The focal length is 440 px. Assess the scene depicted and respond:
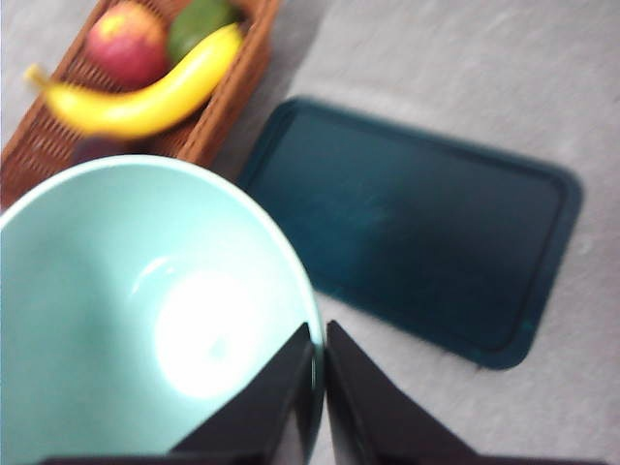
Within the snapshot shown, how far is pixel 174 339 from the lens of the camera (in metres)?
0.176

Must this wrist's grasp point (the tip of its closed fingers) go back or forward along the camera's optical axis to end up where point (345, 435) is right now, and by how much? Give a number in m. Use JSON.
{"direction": "back", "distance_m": 0.033}

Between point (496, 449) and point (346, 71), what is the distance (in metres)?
0.333

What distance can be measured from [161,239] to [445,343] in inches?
8.82

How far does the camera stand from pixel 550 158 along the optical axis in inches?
13.46

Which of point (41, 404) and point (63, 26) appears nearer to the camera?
point (41, 404)

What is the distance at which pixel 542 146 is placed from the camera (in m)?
0.346

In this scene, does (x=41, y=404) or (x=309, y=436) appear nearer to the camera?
(x=309, y=436)

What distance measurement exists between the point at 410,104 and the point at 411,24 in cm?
8.6

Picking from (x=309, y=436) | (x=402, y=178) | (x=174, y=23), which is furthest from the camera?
(x=174, y=23)

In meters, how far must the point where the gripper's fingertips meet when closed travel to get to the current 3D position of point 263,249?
0.038

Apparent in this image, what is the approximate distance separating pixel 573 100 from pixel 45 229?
37.6 centimetres

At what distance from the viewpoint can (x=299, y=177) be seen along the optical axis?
386 millimetres

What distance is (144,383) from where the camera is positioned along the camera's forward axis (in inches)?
6.80

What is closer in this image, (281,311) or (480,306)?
(281,311)

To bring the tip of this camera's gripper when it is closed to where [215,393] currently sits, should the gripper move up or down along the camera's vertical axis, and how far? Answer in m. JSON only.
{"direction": "down", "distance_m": 0.034}

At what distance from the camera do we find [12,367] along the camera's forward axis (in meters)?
0.149

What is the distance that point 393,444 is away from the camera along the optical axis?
6.8 cm

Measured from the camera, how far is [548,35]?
37.5cm

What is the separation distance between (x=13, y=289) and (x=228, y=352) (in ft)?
0.252

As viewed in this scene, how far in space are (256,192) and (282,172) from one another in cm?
2.9

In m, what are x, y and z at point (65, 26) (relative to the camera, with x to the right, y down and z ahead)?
(-0.308, -0.250, 0.534)

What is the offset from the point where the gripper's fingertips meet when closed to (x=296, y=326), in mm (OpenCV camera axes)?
(-8, 3, 26)

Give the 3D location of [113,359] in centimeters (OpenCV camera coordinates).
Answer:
(-8.0, 5.1, 17.2)

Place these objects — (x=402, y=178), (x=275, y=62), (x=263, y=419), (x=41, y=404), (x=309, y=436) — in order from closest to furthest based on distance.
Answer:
(x=263, y=419)
(x=309, y=436)
(x=41, y=404)
(x=402, y=178)
(x=275, y=62)

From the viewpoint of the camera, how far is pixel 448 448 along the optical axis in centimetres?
6.7

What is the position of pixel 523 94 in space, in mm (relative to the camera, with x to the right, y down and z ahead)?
(171, -113, 364)
